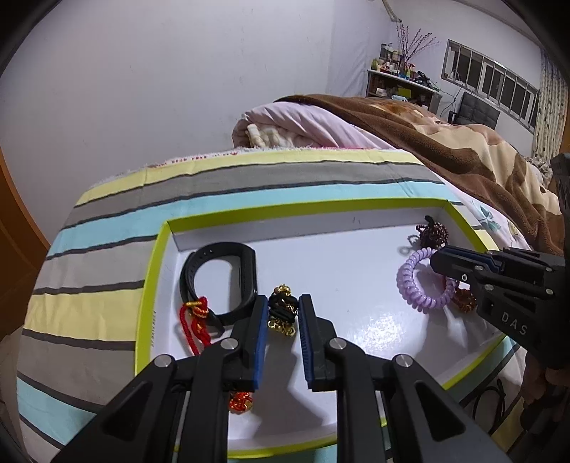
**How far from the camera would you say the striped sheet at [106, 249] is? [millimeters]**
around 167 mm

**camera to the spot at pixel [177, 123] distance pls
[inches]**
around 35.4 in

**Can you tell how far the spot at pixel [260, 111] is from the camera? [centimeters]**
around 51.2 cm

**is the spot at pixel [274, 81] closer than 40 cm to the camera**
no

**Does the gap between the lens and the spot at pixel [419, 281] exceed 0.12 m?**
yes

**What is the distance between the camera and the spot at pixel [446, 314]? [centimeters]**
around 13.3 cm

